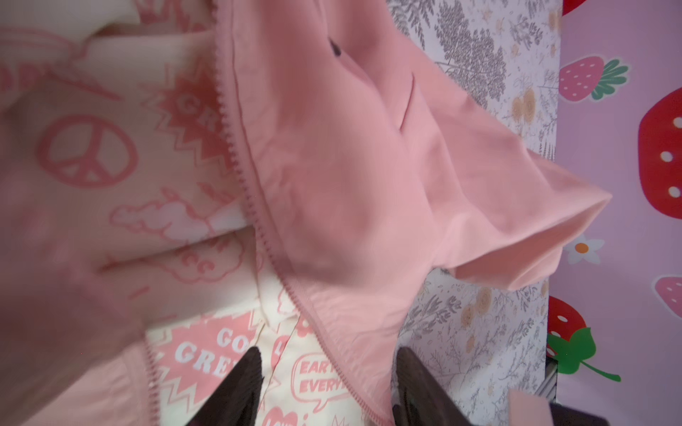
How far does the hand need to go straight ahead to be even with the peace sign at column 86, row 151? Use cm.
3.9 centimeters.
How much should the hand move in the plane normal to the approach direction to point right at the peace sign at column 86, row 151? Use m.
Left 0.098 meters and up 0.069 meters.
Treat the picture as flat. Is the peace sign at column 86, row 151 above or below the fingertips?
Above.
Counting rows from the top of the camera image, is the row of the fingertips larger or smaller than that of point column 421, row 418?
Smaller.
